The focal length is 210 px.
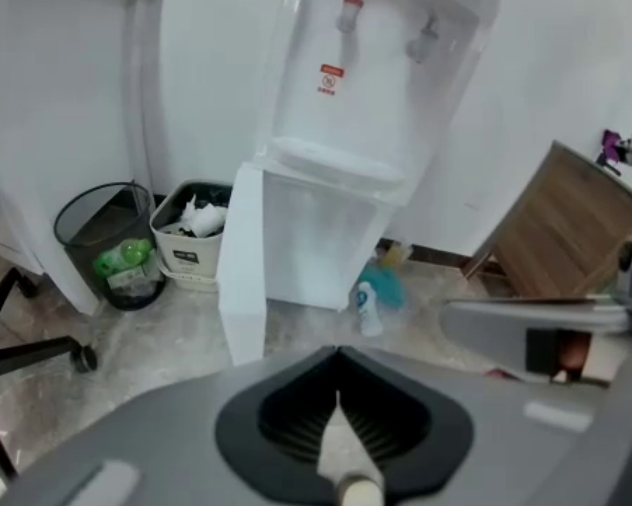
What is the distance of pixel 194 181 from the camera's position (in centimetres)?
57.0

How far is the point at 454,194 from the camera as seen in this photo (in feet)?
2.138

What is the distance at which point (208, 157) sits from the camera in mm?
569

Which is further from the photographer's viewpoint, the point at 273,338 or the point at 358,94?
the point at 273,338

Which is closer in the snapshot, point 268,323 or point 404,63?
point 404,63

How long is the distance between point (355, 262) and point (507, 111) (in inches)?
26.85

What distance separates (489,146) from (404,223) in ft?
1.329

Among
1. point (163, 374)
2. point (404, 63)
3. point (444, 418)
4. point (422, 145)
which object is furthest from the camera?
point (163, 374)

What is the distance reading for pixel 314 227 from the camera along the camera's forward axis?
2.058 feet

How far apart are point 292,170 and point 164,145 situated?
0.508m

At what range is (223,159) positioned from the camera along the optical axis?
57.6cm

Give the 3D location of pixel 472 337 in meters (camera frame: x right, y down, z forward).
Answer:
(0.072, 0.040, 0.081)

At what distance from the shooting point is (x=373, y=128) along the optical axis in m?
0.303

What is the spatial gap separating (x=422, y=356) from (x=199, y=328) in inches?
25.14

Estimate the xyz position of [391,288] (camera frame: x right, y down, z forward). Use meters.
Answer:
(0.256, 0.121, 0.688)

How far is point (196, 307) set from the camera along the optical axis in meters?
0.528

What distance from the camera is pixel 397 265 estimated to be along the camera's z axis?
2.532 feet

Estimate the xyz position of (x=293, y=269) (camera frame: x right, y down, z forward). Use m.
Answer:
(-0.067, 0.050, 0.628)

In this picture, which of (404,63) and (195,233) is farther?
(195,233)

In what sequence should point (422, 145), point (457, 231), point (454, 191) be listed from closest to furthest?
point (422, 145) < point (454, 191) < point (457, 231)

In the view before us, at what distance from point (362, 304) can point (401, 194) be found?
1.225 feet

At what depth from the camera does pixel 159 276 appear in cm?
51.7

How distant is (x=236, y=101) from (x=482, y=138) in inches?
29.09
